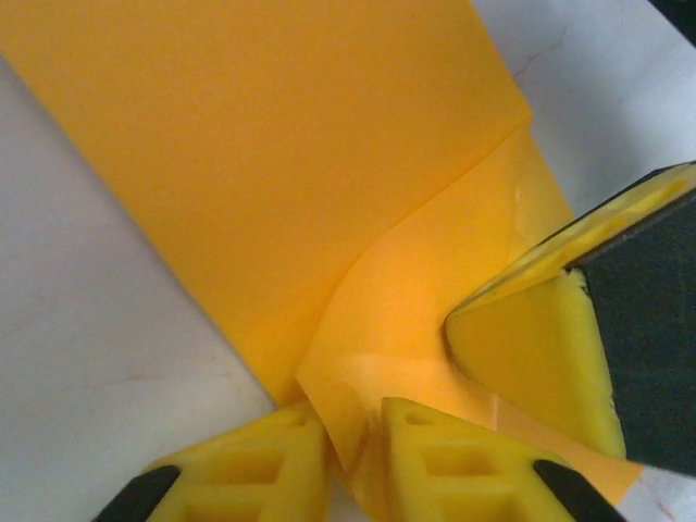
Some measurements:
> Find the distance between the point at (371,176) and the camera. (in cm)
10.1 cm
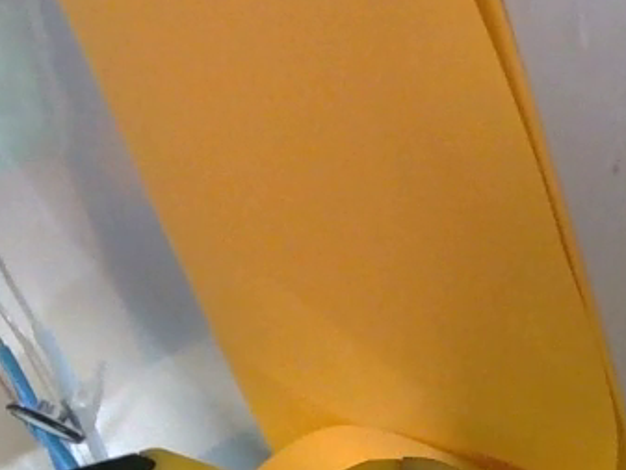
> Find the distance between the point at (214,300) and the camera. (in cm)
15.5 cm
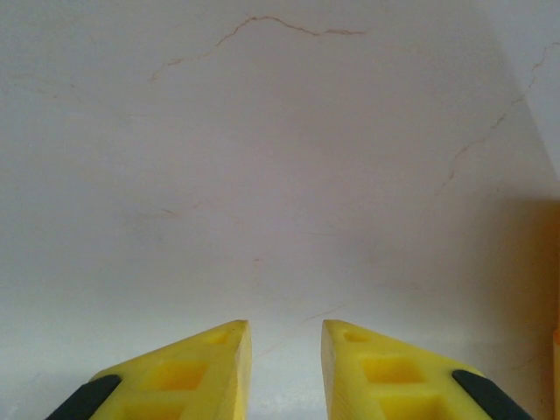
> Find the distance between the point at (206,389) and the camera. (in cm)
6.0 cm
